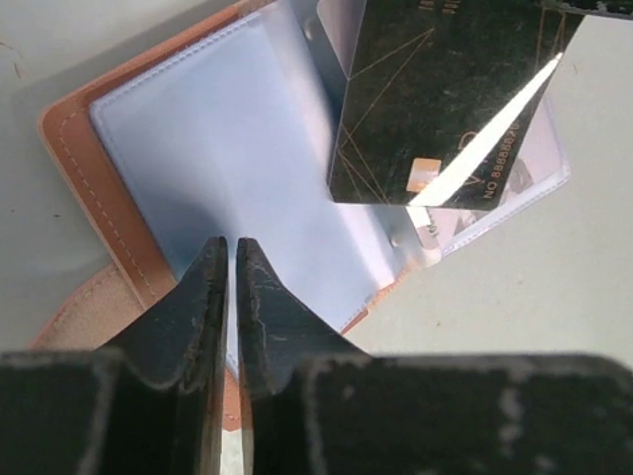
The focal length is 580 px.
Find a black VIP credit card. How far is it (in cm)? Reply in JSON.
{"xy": [461, 45], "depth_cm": 14.5}
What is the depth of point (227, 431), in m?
0.170
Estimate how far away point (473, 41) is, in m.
0.145
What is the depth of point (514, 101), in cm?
15.3
